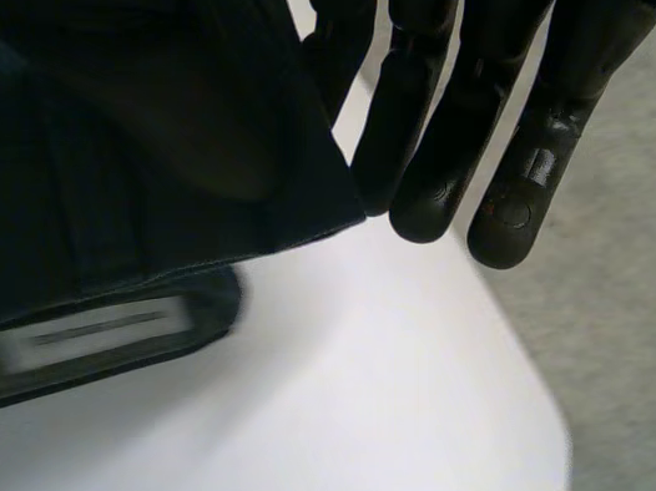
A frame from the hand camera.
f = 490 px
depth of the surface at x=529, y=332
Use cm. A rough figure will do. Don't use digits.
Sixty centimetres
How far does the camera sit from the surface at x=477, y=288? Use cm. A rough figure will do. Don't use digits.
Fifty-eight centimetres
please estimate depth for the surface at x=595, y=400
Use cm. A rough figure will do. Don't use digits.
Fifty-eight centimetres
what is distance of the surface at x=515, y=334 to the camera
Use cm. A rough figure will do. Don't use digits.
Sixty-one centimetres
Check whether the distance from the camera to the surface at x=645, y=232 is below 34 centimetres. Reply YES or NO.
NO
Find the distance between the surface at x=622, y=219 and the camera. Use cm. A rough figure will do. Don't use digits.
Fifty-two centimetres
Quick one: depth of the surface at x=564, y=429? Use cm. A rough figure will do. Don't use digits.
Sixty-one centimetres
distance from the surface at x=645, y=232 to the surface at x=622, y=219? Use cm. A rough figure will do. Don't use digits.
Three centimetres
